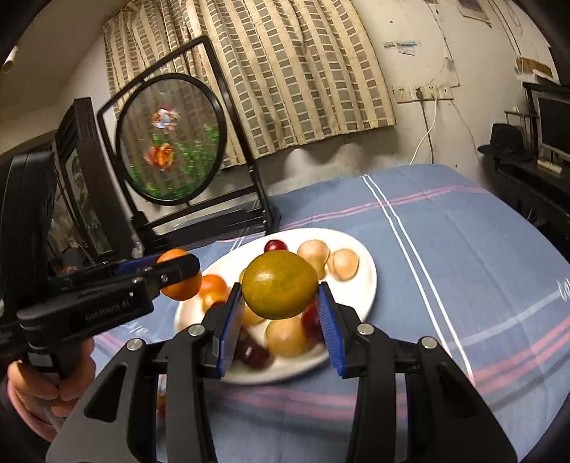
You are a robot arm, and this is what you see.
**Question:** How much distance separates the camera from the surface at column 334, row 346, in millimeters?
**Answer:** ~76 millimeters.

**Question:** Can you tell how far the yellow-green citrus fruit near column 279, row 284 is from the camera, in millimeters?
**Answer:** ~103 millimeters.

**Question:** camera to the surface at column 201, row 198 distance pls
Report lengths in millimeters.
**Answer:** ~1209 millimeters.

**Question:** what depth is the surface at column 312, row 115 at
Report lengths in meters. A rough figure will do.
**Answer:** ~0.83 meters.

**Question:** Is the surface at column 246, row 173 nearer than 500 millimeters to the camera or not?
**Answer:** No.

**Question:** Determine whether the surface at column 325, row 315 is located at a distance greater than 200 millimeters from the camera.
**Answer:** No.

